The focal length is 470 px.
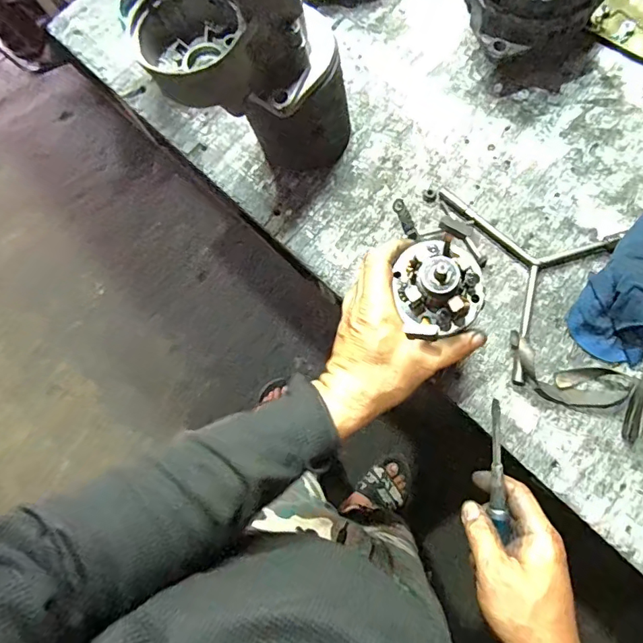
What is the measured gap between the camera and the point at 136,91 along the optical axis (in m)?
0.602

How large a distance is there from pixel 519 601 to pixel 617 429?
20.1 centimetres

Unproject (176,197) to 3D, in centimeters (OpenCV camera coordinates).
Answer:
(-44.9, -40.0, 152.5)

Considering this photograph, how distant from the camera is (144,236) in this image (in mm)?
1512

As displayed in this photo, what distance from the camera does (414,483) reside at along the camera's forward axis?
127.1 centimetres

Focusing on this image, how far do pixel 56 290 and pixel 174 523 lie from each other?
54.11 inches

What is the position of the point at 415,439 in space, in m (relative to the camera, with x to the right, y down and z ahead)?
(0.261, 0.311, 1.293)

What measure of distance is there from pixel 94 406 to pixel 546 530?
1.361 metres

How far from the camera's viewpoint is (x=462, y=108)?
21.15 inches

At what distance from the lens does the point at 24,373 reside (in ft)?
4.885

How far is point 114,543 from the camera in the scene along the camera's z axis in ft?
1.088

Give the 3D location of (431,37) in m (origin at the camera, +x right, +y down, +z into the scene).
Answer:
(0.142, -0.367, 0.560)

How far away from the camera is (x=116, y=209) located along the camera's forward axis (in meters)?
1.554

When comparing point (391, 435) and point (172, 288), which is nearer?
point (391, 435)

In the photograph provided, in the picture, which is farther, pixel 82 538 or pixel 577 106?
pixel 577 106

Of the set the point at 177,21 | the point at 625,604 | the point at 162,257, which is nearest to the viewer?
the point at 177,21

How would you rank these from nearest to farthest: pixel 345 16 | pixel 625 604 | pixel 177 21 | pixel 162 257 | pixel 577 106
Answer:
1. pixel 177 21
2. pixel 577 106
3. pixel 345 16
4. pixel 625 604
5. pixel 162 257

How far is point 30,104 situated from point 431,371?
1.824 meters

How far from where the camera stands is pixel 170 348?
4.721 ft

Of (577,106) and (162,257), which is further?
(162,257)

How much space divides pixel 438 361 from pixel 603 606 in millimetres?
1232

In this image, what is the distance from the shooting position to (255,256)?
1429 mm

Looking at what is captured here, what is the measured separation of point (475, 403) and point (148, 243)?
126.8 cm
